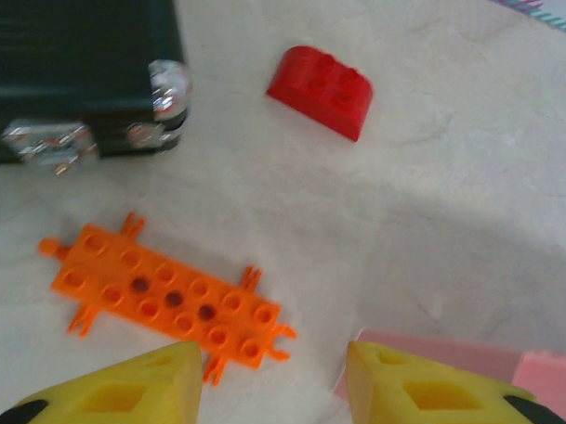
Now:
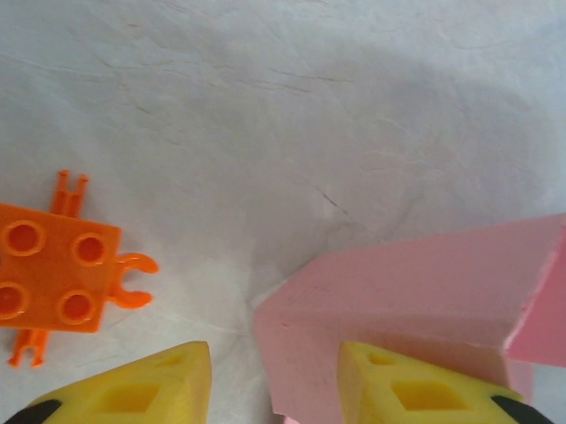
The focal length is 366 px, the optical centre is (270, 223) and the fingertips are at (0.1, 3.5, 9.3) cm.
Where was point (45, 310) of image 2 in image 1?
[234, 347]
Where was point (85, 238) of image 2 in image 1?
[262, 309]
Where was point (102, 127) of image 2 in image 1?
[274, 242]
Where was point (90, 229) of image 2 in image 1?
[264, 304]
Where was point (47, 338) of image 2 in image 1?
[224, 368]
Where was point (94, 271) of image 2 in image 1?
[263, 330]
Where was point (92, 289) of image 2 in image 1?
[260, 341]
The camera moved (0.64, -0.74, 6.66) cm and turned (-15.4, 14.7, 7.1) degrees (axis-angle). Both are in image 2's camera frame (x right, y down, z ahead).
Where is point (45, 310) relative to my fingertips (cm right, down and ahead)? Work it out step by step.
Same point in image 1: (234, 347)
Lens distortion: small
Without the rotation = (234, 347) rotated by (15.4, -14.7, -7.1) degrees = (149, 257)
Parallax in x = 149 − 45 = 104 px
Pixels from centre = 149 − 270 = -121 px
Depth = (focal length × move right − pixels from centre × move ahead) / parallax = (366 × 0.64 − (-121) × 6.66) / 104 = (234.24 − (-805.86)) / 104 = 1040.1 / 104 = 10.0 cm
Right of the camera = (x − centre x) × depth / focal length = (45 − 270) × 10.0 / 366 = -6.1 cm
Down from the camera = (y − centre y) × depth / focal length = (310 − 223) × 10.0 / 366 = 2.4 cm
Offset = (right, down, depth) − fingertips = (-6.1, 2.4, 10.0) − (0.1, 3.5, 9.3) = (-6.2, -1.1, 0.7) cm
Between the fingers? no
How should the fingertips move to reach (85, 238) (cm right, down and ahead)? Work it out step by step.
Same point in image 1: (262, 309)
Lens distortion: small
Without the rotation = (262, 309) rotated by (15.4, -14.7, -7.1) degrees = (171, 216)
Parallax in x = 171 − 85 = 86 px
Pixels from centre = 171 − 270 = -99 px
Depth = (focal length × move right − pixels from centre × move ahead) / parallax = (366 × 0.64 − (-99) × 6.66) / 86 = (234.24 − (-659.34)) / 86 = 893.58 / 86 = 10.4 cm
Right of the camera = (x − centre x) × depth / focal length = (85 − 270) × 10.4 / 366 = -5.3 cm
Down from the camera = (y − centre y) × depth / focal length = (238 − 223) × 10.4 / 366 = 0.4 cm
Offset = (right, down, depth) − fingertips = (-5.3, 0.4, 10.4) − (0.1, 3.5, 9.3) = (-5.4, -3.1, 1.1) cm
Between the fingers? no
